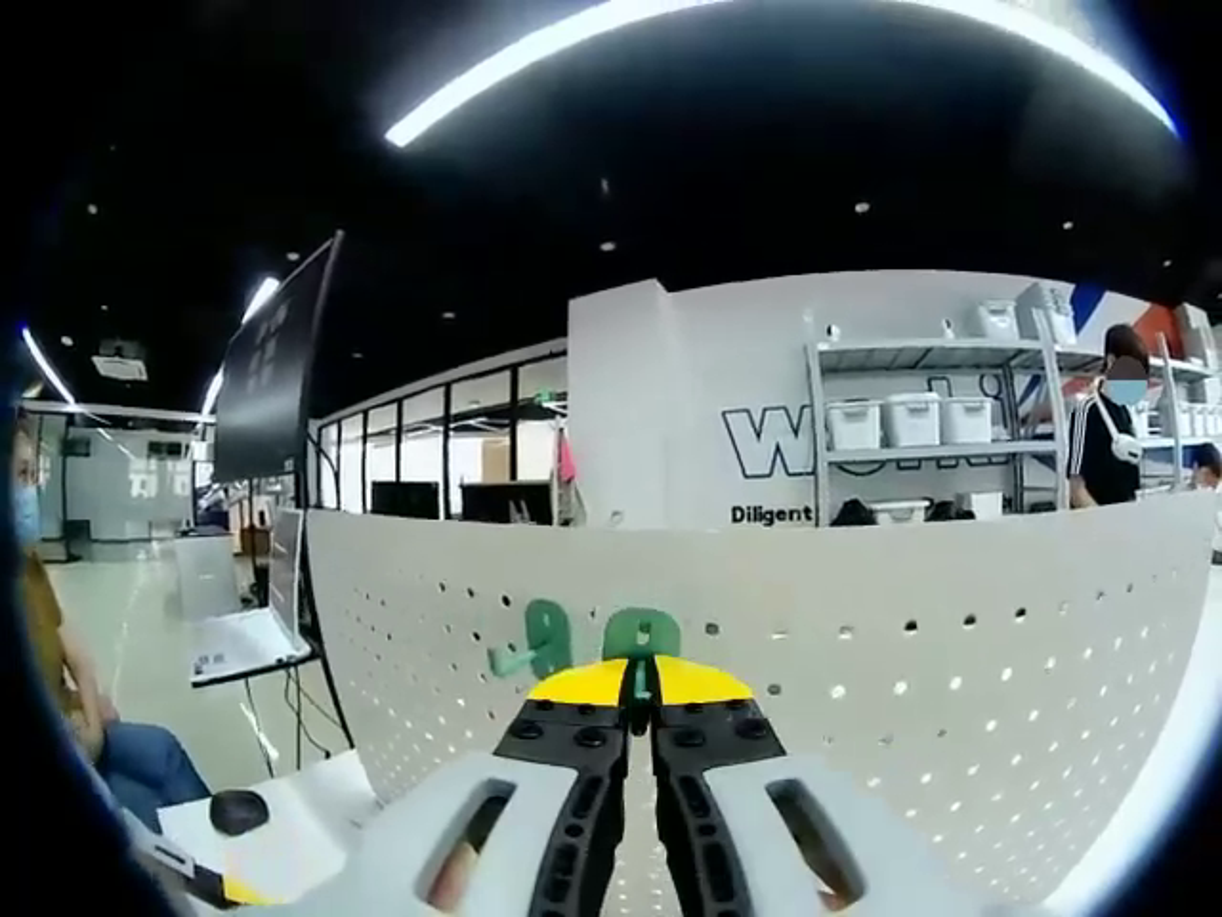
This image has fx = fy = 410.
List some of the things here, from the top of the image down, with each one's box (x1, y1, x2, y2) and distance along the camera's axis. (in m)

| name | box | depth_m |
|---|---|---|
| white storage bin | [882, 392, 941, 447] | 1.643 |
| white storage bin | [939, 395, 993, 445] | 1.543 |
| white storage bin | [827, 399, 880, 451] | 1.780 |
| black computer monitor | [462, 481, 554, 525] | 3.176 |
| black computer monitor | [370, 481, 441, 520] | 2.629 |

